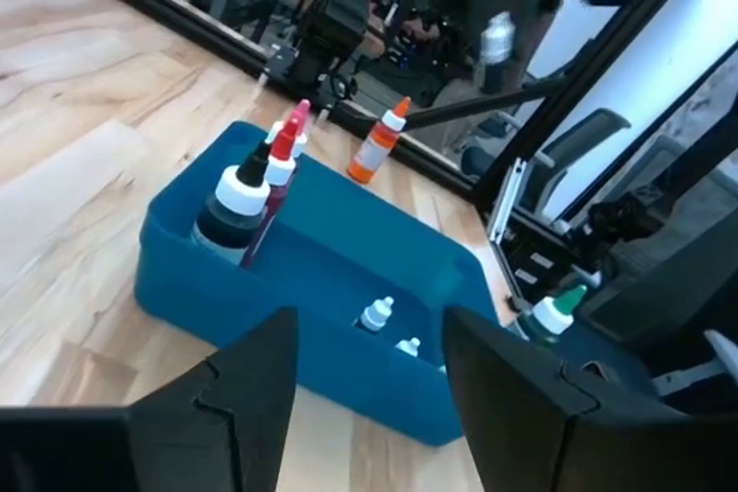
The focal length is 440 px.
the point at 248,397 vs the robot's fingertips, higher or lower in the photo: lower
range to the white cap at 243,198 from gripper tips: 5.8 inches
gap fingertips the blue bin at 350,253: 12.7 inches
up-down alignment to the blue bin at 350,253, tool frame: 3.7 inches down
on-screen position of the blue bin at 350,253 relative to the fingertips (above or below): above
